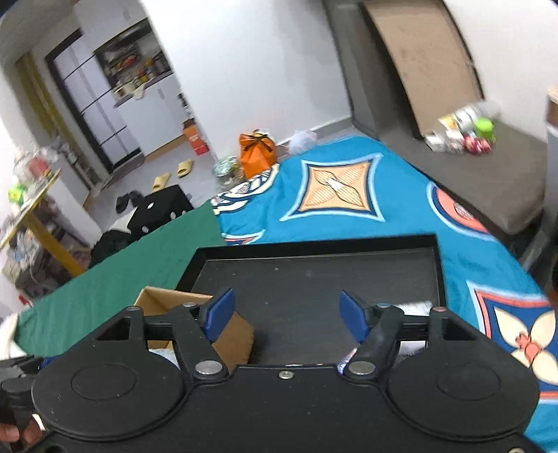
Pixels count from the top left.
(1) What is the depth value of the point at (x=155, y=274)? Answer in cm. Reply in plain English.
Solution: The point at (x=155, y=274) has a depth from the camera of 50.5cm.
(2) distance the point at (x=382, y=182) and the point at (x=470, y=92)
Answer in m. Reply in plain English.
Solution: The actual distance between the point at (x=382, y=182) and the point at (x=470, y=92) is close to 0.535m.
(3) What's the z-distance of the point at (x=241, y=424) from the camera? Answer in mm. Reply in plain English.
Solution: Measured from the camera, the point at (x=241, y=424) is 39mm away.
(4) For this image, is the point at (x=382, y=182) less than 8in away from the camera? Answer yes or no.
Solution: no
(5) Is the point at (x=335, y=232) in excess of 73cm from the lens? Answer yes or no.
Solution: no
